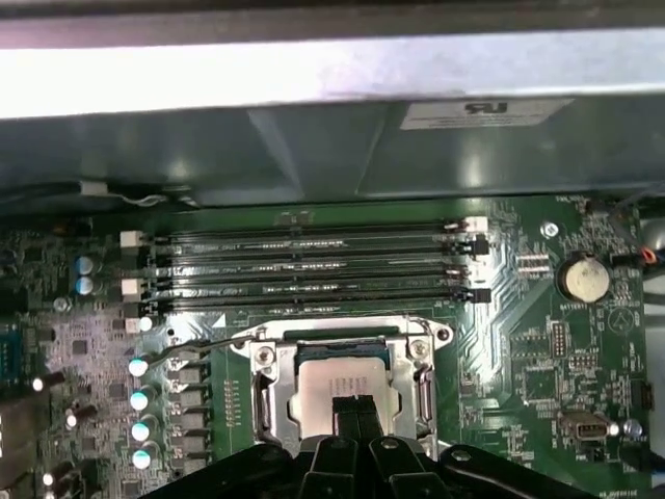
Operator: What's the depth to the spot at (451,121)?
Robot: Approximately 0.085 m
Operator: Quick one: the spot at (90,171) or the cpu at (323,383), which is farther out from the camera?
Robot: The cpu at (323,383)
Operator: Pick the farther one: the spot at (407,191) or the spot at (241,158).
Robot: The spot at (407,191)
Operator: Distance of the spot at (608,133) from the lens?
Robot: Approximately 0.099 m
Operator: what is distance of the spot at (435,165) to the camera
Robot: Approximately 0.130 m
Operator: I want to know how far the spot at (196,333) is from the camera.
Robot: Approximately 0.191 m
